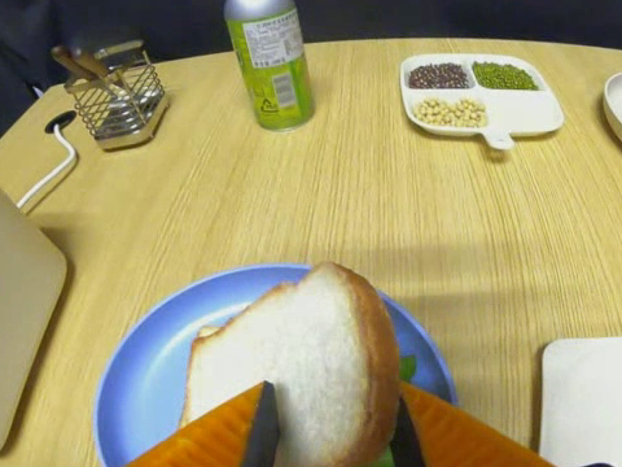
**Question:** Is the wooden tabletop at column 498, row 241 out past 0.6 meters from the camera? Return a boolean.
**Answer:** False

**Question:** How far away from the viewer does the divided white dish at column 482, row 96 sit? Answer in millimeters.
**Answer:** The divided white dish at column 482, row 96 sits about 383 millimeters away.

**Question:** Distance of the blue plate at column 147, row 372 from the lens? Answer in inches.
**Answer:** Approximately 9.4 inches.

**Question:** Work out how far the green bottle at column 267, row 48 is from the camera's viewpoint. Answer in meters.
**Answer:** Somewhere near 0.336 meters.

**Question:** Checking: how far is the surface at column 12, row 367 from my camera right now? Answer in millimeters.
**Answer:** Maybe 232 millimeters.

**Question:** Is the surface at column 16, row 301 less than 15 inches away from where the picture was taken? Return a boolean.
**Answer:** True

